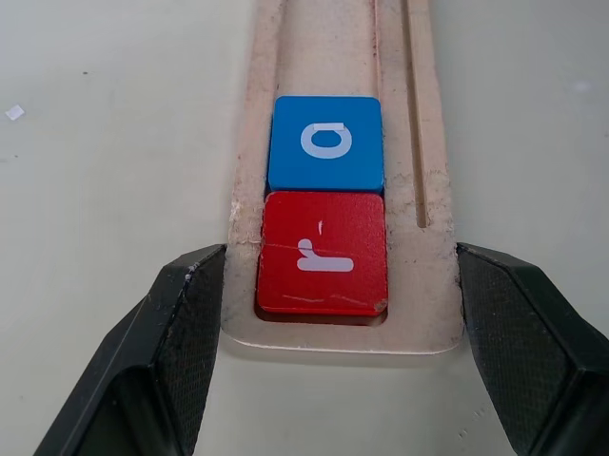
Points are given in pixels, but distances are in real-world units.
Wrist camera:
The segment joining pixel (410, 99) and pixel (363, 438) has a length of 10 cm.
The actual distance between pixel (407, 435) and pixel (304, 234) is close to 5 cm.
Depth-wise, of pixel (410, 99) and pixel (510, 363), the nearer is pixel (510, 363).
Measured in 3D, the distance from pixel (510, 363) to pixel (166, 152) is 11 cm.
The estimated depth of pixel (407, 435) from the camera is 8 cm.
